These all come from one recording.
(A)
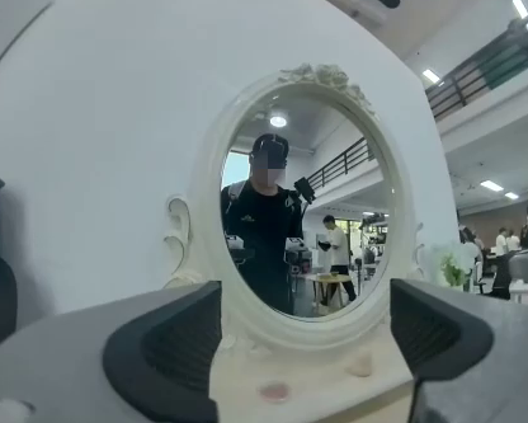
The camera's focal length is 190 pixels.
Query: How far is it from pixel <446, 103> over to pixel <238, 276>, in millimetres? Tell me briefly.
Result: I'd say 3776 mm.
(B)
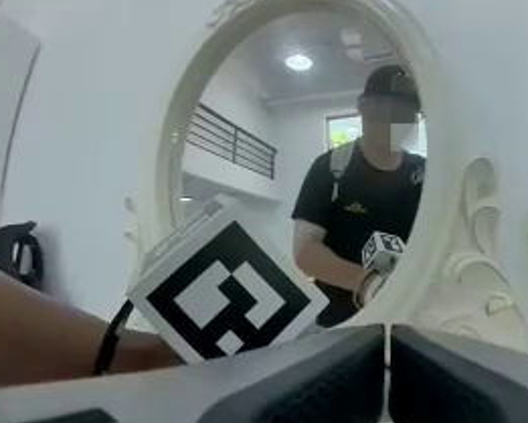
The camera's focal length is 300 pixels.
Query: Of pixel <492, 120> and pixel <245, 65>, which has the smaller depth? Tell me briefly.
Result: I'd say pixel <492, 120>.
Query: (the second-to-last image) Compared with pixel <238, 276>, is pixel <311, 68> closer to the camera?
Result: No.
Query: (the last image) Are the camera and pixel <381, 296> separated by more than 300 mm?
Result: Yes.
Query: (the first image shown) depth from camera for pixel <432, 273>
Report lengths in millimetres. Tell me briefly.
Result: I'd say 418 mm.
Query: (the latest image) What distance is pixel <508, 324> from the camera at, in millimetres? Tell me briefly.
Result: Maybe 266 mm.
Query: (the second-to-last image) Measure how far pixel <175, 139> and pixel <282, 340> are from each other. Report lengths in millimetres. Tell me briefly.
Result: 414 mm
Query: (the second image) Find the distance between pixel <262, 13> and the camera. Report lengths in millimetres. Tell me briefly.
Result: The depth is 544 mm.
